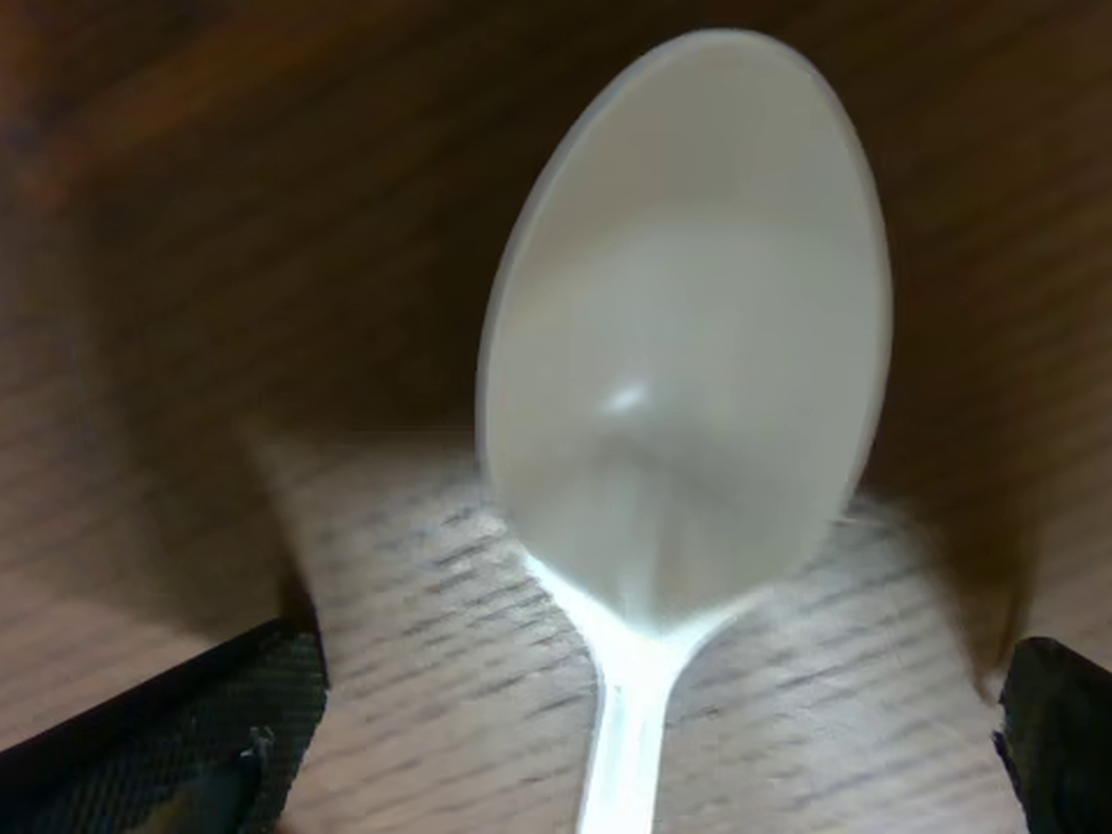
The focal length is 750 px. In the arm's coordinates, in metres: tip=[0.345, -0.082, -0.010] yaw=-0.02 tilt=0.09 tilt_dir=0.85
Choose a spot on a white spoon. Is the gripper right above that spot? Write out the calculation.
White spoon: pixel (686, 339)
Going straight down, the gripper lands at: (652, 672)
Error right in the image: about 0.003 m
Error up in the image: about 0.045 m
Image right, in the arm's axes = (cos(yaw), sin(yaw)) = (cos(-0.02), sin(-0.02)) = (1.000, -0.020)
Image up, in the arm's axes = (-sin(yaw), cos(yaw)) = (0.020, 1.000)
Move = error right * image right + error up * image up = 0.003 * (1.000, -0.020) + 0.045 * (0.020, 1.000) = (0.004, 0.045) m
Target = tip + move = (0.345, -0.082) + (0.004, 0.045) = (0.349, -0.037) m
Distance to move = sqrt(0.004^2 + 0.045^2) = 0.045 m
Lined up (within 0.02 m)? 0.045 >= 0.02, so no
